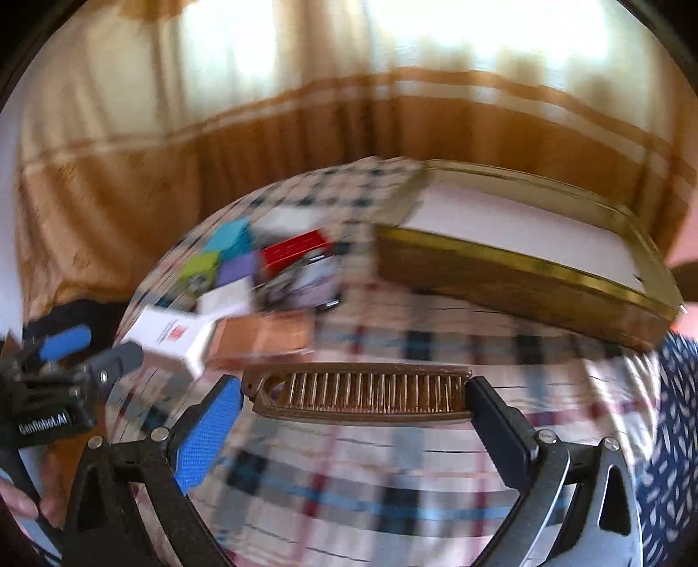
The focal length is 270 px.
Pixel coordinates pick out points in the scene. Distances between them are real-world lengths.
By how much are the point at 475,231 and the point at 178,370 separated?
0.294 m

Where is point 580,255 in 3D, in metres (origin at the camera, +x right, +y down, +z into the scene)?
(0.235, -0.047, 0.199)

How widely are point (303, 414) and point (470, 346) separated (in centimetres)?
12.3

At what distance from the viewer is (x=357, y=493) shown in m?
0.108

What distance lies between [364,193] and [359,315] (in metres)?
0.225

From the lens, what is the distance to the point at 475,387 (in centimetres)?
9.2

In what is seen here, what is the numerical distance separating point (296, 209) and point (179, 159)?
104.1cm

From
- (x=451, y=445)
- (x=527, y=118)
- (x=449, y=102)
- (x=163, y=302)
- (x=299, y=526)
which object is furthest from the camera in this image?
(x=449, y=102)

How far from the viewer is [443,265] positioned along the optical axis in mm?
184

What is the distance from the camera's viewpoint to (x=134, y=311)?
0.222 m

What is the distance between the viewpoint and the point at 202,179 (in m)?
1.003

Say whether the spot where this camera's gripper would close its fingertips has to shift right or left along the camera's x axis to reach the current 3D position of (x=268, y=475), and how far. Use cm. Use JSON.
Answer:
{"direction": "left", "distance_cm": 4.6}

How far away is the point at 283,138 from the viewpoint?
69.8 centimetres

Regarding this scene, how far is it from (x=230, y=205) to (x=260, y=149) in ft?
1.860

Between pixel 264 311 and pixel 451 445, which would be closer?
pixel 451 445

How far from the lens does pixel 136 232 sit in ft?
2.556

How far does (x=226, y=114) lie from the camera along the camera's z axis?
2.499 feet

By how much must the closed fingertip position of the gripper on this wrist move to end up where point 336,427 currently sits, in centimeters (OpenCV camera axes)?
(-1.0, 3.5, 1.0)

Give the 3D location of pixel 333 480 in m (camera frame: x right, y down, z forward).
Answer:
(-0.010, 0.091, 0.115)

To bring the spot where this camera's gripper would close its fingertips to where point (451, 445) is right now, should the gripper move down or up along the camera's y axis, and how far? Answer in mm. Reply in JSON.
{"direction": "down", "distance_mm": 40}

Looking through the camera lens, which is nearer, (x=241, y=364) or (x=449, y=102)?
(x=241, y=364)

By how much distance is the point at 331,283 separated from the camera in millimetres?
195

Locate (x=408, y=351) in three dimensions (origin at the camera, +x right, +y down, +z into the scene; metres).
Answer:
(0.037, 0.033, 0.173)

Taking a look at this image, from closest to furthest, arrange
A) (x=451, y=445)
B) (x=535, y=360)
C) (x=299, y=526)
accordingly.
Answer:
(x=299, y=526) → (x=451, y=445) → (x=535, y=360)

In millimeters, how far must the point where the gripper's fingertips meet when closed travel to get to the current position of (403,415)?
39

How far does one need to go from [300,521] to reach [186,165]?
1.298 meters

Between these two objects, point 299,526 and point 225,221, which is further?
point 225,221
